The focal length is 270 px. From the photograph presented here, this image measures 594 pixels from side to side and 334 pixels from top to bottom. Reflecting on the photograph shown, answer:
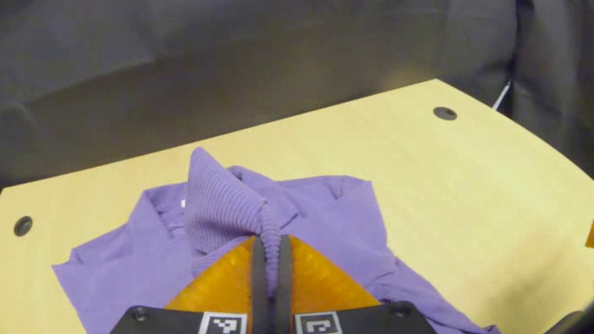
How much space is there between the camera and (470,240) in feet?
0.88

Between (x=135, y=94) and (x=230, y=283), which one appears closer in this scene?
(x=230, y=283)

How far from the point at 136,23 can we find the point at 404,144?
528 millimetres

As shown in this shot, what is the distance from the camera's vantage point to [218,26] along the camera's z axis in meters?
0.37

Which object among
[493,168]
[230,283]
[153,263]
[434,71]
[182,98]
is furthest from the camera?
[434,71]

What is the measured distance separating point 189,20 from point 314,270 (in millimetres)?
446

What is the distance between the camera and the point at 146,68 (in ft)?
1.32

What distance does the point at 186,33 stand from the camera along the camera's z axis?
370 mm

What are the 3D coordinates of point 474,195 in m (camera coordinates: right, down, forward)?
(0.254, 0.057, 0.320)

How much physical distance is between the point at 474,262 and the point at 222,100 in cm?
50.3

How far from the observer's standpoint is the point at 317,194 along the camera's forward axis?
0.34 meters

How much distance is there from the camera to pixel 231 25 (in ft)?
1.22

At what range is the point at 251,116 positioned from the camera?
1.697 feet

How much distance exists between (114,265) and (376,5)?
0.66 m

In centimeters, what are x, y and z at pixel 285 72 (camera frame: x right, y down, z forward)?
(-2.0, -19.9, 46.5)

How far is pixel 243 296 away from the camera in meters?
0.09

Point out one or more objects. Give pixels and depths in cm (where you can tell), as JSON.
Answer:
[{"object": "tabletop", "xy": [471, 186], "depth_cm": 33.3}, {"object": "purple garment", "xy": [321, 229]}]
